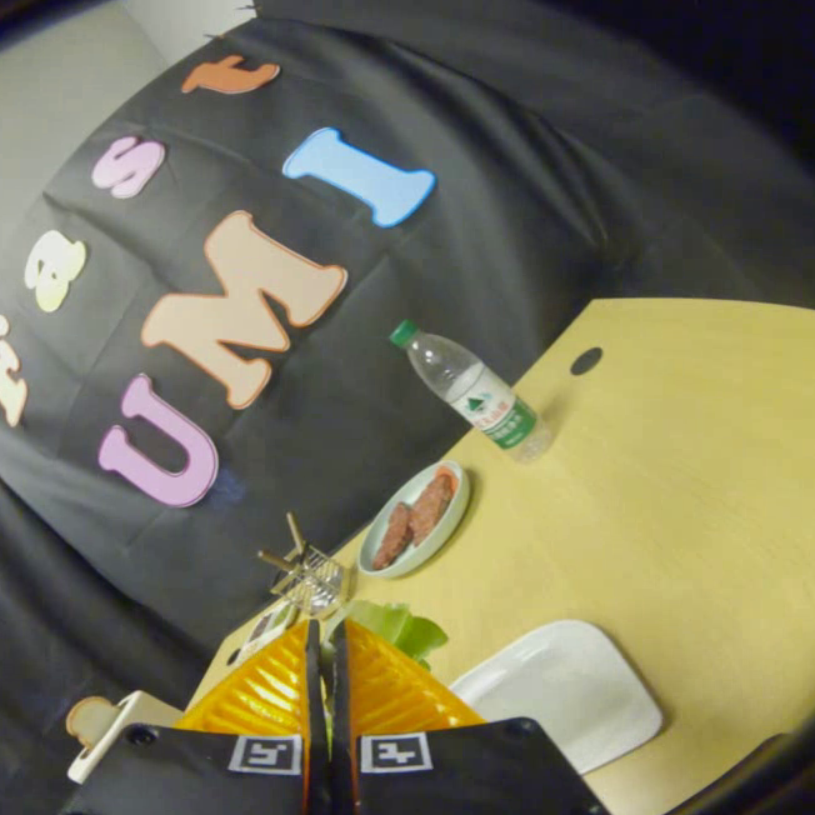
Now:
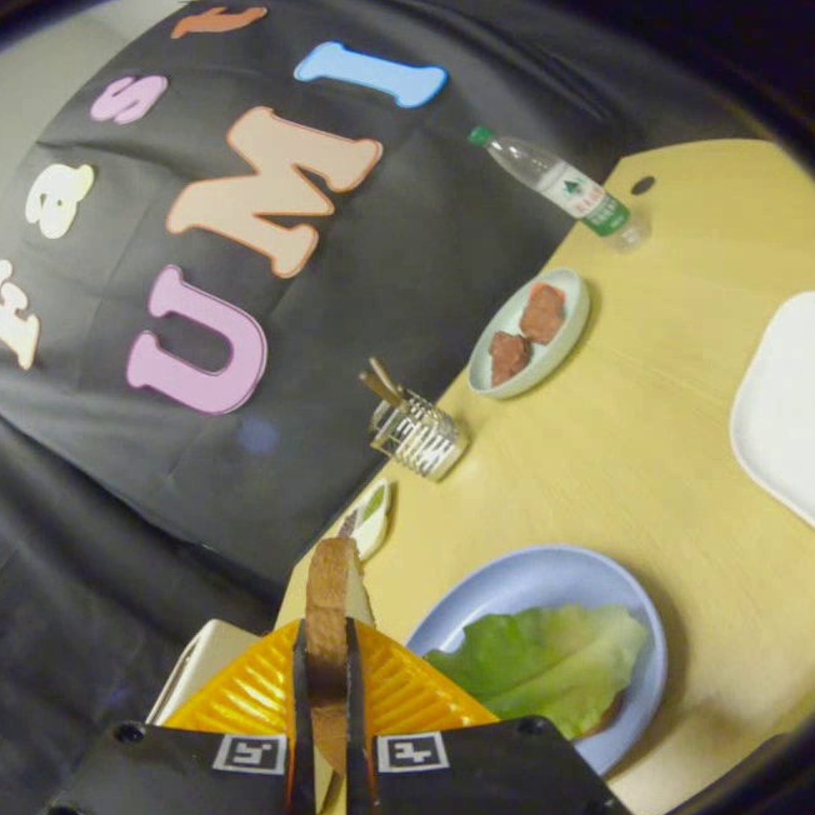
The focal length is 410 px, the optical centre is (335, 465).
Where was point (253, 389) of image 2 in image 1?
[203, 493]
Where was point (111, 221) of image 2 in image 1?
[96, 312]
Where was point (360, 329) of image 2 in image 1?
[297, 464]
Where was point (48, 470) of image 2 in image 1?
[22, 520]
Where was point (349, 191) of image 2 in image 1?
[307, 326]
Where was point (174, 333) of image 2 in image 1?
[141, 433]
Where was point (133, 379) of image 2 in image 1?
[103, 462]
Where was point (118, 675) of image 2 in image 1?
[65, 702]
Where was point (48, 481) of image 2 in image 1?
[21, 530]
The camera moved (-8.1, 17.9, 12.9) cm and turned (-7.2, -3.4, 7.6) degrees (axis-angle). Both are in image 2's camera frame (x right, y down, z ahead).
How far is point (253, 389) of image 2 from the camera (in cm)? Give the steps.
Match in image 1: (203, 493)
Lens distortion: too large to triangulate
Depth by eye ~ 83.9 cm
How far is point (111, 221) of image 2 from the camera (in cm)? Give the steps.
Match in image 1: (96, 312)
Lens distortion: too large to triangulate
Depth by eye ~ 66.5 cm
